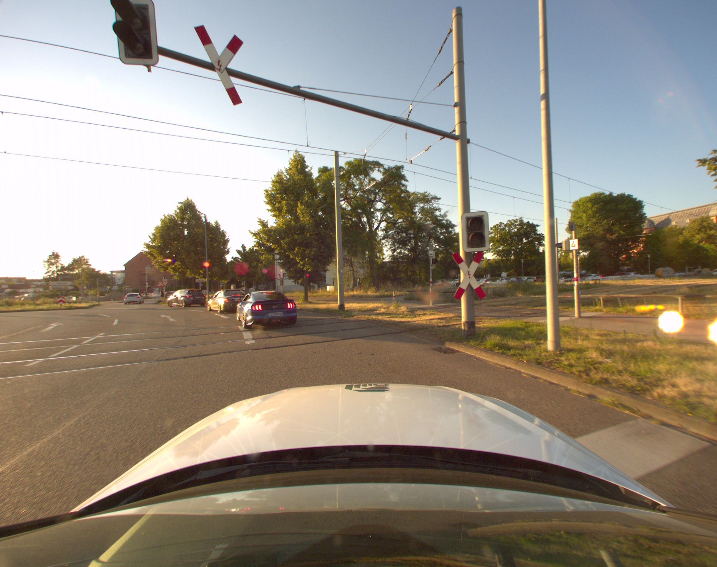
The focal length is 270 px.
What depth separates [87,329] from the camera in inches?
415

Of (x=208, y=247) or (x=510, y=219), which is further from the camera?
(x=510, y=219)

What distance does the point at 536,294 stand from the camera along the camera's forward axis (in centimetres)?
2302

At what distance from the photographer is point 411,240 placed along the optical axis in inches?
1446

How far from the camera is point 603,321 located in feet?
28.7

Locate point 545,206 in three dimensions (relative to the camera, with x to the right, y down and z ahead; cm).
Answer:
(360, -146, 530)

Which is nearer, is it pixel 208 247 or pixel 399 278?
pixel 208 247

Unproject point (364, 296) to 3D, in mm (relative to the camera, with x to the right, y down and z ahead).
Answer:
(89, 1362, 25724)

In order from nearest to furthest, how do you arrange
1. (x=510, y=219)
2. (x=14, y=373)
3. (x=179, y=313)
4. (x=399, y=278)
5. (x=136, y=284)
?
(x=14, y=373) → (x=179, y=313) → (x=399, y=278) → (x=510, y=219) → (x=136, y=284)

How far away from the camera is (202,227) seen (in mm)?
31934

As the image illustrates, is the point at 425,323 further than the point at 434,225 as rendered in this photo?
No

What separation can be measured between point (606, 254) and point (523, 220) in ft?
74.5

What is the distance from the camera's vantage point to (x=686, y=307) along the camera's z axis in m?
10.1

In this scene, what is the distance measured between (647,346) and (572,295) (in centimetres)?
1859

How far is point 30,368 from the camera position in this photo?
539 centimetres

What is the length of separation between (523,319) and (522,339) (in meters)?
4.20

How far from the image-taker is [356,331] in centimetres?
846

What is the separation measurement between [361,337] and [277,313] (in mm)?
3473

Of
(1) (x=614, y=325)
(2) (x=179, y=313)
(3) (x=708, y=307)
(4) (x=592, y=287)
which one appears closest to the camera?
(1) (x=614, y=325)

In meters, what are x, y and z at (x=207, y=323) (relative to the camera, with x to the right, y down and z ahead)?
(-6.84, 1.78, 11.72)

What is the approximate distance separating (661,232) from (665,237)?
1441mm

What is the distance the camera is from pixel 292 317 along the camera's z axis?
969cm

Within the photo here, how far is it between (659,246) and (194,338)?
99867 mm
